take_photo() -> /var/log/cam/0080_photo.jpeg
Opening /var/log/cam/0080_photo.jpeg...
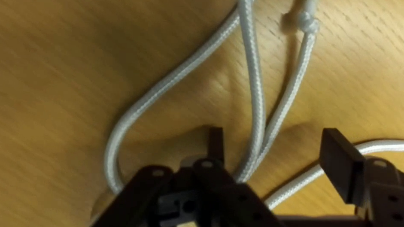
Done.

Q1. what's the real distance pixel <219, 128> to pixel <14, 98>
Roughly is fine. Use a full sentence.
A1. Pixel <14, 98> lies at a distance from pixel <219, 128> of about 10 cm.

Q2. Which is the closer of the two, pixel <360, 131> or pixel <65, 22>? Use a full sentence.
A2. Comparing how far pixel <360, 131> and pixel <65, 22> are from the camera, the nearer is pixel <65, 22>.

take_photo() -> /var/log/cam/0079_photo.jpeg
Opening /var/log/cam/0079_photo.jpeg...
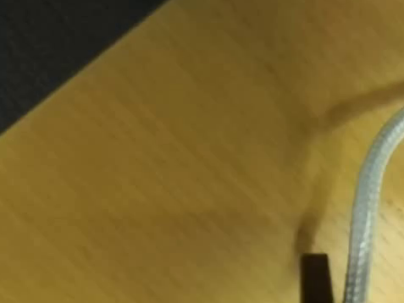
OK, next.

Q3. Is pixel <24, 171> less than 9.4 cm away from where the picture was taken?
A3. No.

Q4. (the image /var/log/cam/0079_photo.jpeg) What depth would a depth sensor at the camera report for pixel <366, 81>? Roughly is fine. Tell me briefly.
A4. The camera sees pixel <366, 81> at a depth of 20 cm.

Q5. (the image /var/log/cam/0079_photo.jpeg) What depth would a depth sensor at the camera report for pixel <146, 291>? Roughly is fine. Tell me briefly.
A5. The range from the camera to pixel <146, 291> is 22 cm.

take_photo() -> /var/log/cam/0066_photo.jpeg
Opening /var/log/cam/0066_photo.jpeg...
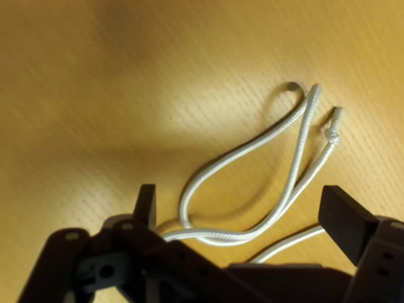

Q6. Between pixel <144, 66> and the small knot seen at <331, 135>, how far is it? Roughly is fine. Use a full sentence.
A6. The 3D distance between the small knot seen at <331, 135> and pixel <144, 66> comes to 15 cm.

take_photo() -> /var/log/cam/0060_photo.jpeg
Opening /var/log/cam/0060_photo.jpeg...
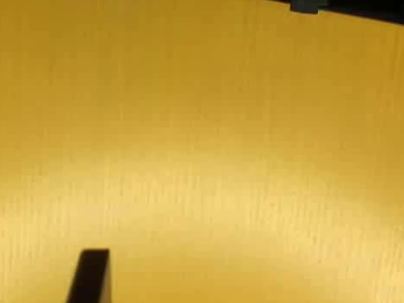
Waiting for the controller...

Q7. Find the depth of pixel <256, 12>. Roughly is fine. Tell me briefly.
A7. The camera sees pixel <256, 12> at a depth of 44 cm.

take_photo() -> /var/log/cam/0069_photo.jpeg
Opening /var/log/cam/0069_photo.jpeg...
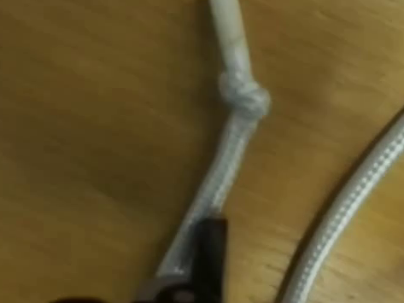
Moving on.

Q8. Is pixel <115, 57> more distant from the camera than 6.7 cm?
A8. Yes.

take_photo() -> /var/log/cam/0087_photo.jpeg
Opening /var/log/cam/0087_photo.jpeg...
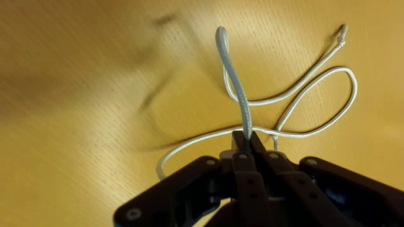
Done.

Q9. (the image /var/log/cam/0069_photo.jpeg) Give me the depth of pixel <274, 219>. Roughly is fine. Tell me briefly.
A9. Pixel <274, 219> has a depth from the camera of 16 cm.

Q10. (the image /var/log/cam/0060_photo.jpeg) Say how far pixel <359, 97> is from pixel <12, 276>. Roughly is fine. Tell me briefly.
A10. The straight-line distance between pixel <359, 97> and pixel <12, 276> is 28 cm.

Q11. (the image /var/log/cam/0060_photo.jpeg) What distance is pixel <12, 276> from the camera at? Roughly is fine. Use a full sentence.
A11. Relative to the camera, pixel <12, 276> sits at a depth of 46 cm.

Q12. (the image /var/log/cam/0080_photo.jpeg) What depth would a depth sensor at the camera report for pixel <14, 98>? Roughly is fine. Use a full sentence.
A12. Seen from the camera, pixel <14, 98> lies at a depth of 16 cm.

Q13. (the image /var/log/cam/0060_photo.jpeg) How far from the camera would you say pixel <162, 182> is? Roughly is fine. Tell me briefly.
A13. Looking through the camera, pixel <162, 182> is about 46 cm away.

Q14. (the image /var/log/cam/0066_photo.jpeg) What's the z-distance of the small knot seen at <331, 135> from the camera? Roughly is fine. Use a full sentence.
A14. The depth at the small knot seen at <331, 135> is 25 cm.

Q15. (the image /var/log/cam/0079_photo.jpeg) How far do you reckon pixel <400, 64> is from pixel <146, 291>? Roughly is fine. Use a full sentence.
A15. The direct distance between pixel <400, 64> and pixel <146, 291> works out to 12 cm.

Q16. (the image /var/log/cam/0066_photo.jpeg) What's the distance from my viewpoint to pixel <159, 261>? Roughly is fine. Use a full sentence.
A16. The estimated depth of pixel <159, 261> from the camera is 9 cm.

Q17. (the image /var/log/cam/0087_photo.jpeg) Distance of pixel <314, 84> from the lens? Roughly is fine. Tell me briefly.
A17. Pixel <314, 84> appears at a camera distance of 32 cm.

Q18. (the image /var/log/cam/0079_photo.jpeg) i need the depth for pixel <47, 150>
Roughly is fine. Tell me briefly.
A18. The range from the camera to pixel <47, 150> is 22 cm.

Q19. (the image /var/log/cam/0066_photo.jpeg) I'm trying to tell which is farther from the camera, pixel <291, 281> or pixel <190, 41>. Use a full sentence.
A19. Out of pixel <291, 281> and pixel <190, 41>, the one further from the camera is pixel <190, 41>.

